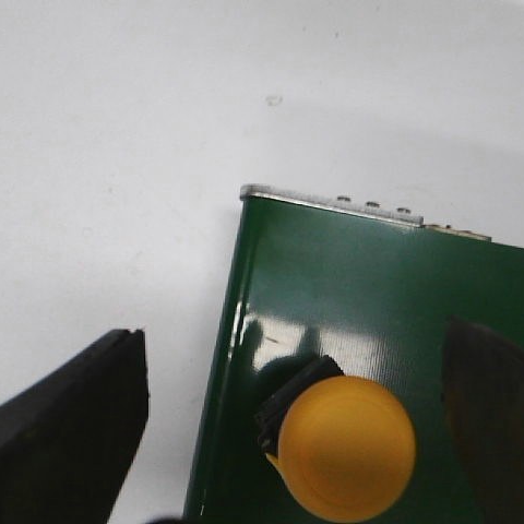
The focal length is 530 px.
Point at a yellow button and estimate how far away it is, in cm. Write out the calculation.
Location: (345, 461)
Edges: (278, 449), (415, 449)
Apparent size = 415 − 278 = 137 px
Physical size ≈ 4.1 cm
Distance = focal length × physical size / apparent size = 530 × 4.1 / 137 = 15.9 cm
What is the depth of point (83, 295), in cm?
28.2
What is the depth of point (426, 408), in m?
0.225
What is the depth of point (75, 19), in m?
0.307
